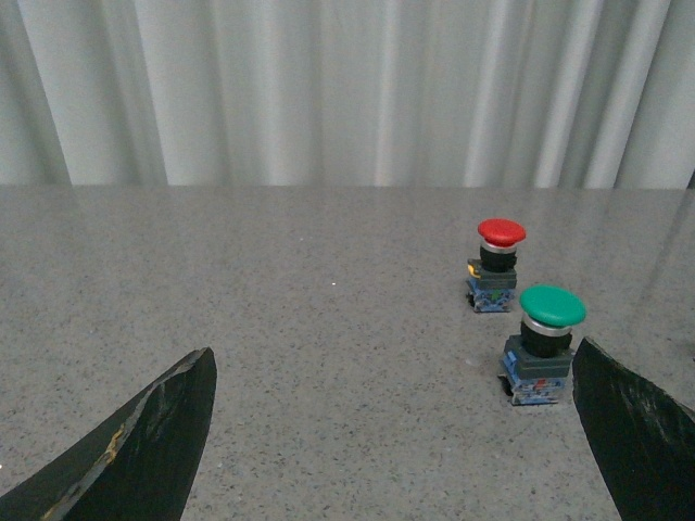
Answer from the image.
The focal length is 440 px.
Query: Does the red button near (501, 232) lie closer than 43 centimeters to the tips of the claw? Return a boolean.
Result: true
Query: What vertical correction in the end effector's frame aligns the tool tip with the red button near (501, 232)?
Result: 8.3 centimeters down
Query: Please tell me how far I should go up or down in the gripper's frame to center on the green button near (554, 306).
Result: 8.3 centimeters down
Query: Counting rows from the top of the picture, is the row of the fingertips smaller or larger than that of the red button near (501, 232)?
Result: larger
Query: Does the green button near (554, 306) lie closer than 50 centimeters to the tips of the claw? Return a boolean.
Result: true
